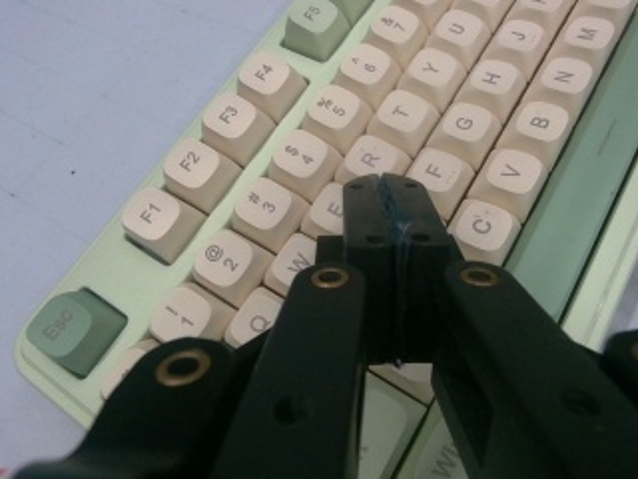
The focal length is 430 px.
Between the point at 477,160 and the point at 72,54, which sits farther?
the point at 72,54

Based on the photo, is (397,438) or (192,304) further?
(192,304)

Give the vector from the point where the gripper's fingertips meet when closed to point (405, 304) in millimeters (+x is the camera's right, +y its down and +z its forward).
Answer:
(3, 17, -22)

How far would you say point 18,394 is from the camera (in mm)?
161

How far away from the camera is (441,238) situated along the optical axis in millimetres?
84

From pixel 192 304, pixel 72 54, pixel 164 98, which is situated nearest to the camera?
pixel 192 304

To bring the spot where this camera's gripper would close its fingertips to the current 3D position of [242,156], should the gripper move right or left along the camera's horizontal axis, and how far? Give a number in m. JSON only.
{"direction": "left", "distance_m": 0.038}

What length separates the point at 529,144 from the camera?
4.71 inches

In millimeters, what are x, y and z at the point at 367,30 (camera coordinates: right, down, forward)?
(17, -73, 150)

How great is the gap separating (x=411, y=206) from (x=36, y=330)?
0.340ft

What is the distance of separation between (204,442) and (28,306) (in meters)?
0.156

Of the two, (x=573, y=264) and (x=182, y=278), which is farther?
(x=182, y=278)

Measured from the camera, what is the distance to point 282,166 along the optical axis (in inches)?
5.06

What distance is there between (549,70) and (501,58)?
15mm

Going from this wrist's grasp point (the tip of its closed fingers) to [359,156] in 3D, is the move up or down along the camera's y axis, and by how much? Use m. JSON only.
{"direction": "up", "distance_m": 0.020}

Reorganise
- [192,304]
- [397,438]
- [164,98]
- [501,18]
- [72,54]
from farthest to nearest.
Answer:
1. [72,54]
2. [164,98]
3. [501,18]
4. [192,304]
5. [397,438]

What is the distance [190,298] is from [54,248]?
98 mm

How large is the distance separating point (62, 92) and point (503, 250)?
0.721 feet

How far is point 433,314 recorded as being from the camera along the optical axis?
3.34 inches

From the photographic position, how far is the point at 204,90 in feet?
0.659

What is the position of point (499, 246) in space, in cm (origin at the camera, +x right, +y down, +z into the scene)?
(4.7, 0.2, 10.9)

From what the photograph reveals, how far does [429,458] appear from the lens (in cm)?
9.5

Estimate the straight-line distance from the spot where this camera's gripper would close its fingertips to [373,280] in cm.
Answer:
2.6

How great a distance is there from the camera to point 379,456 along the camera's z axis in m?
0.097

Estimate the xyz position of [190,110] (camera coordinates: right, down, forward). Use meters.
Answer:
(-0.057, -0.057, 0.198)

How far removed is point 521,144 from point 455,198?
2.5cm

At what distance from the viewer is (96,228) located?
0.183 m
